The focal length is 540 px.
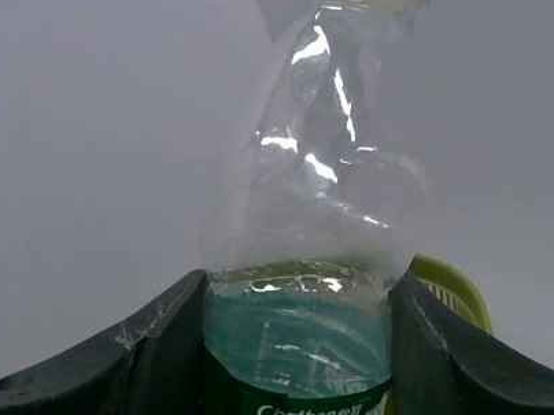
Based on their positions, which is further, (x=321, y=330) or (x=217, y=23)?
(x=217, y=23)

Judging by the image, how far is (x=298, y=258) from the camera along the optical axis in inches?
5.88

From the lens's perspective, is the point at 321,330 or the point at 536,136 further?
the point at 536,136

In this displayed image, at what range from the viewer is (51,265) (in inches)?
20.88

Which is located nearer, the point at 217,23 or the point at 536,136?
the point at 536,136

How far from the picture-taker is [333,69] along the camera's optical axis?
17.4 cm

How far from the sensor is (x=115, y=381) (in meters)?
0.078

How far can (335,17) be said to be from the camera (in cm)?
17.6

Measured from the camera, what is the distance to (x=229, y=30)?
22.60 inches

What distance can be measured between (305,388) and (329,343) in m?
0.012

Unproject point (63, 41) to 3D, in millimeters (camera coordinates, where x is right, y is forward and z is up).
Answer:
(-192, 504, 150)

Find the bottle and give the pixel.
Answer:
[322,192]

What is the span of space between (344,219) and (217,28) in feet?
1.508

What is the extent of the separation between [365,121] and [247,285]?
70 millimetres

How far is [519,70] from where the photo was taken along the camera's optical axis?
425 millimetres

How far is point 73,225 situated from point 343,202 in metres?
0.433

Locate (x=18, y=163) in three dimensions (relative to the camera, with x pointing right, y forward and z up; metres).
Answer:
(-0.229, 0.498, 0.039)

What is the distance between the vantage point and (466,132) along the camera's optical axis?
0.498 meters
